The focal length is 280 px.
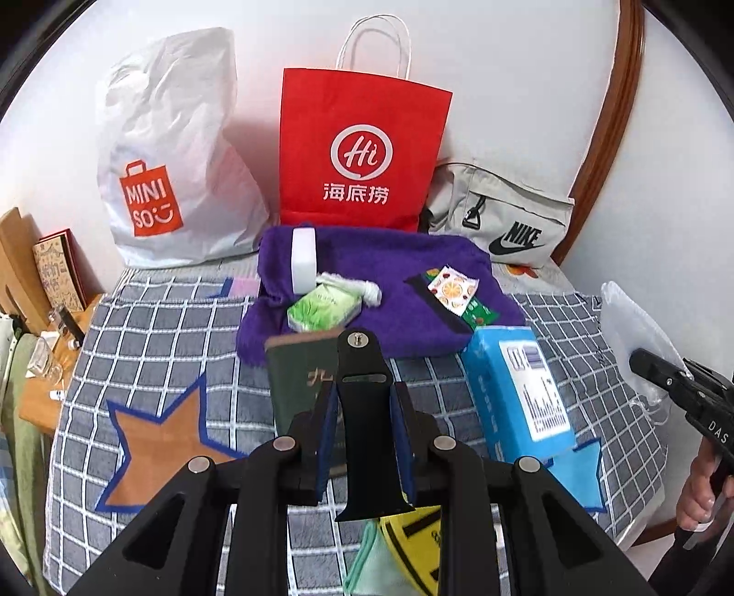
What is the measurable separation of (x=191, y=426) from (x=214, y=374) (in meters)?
0.062

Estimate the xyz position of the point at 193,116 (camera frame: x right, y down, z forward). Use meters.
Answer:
(-0.180, -0.216, 0.201)

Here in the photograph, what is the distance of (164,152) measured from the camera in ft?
0.686

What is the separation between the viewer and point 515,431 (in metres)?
0.219

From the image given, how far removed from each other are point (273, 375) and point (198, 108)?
0.947ft

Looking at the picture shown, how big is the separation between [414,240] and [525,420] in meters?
0.322

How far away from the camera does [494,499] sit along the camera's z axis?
0.065 m

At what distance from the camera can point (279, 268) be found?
1.201 feet

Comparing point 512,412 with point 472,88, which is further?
point 472,88

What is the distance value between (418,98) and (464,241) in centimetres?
25.2

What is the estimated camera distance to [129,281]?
31.1cm

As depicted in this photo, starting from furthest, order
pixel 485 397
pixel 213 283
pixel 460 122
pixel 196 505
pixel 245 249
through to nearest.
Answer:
pixel 460 122 > pixel 245 249 > pixel 213 283 > pixel 485 397 > pixel 196 505

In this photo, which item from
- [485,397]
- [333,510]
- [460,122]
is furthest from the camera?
[460,122]

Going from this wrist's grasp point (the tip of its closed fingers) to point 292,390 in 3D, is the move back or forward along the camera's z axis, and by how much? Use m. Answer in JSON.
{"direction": "forward", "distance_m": 0.078}

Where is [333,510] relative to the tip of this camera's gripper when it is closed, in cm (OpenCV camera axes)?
(-2.4, 12.9, 7.0)

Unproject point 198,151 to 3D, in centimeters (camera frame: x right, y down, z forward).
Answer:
(-17.8, -18.2, 22.8)

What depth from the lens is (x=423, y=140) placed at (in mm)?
334

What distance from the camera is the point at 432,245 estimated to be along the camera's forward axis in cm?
45.2

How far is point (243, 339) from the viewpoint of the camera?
0.861ft

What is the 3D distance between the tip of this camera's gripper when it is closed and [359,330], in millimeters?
32

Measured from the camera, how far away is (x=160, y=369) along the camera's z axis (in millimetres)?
252

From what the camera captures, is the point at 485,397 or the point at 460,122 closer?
the point at 485,397

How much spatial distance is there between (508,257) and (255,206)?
0.457 meters

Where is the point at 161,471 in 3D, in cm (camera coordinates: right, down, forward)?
(-18.6, 14.1, 18.3)

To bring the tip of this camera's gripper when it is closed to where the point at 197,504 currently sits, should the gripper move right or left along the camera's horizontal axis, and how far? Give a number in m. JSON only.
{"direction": "left", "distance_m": 0.041}

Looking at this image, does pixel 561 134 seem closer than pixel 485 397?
No

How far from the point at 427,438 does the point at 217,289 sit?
343mm
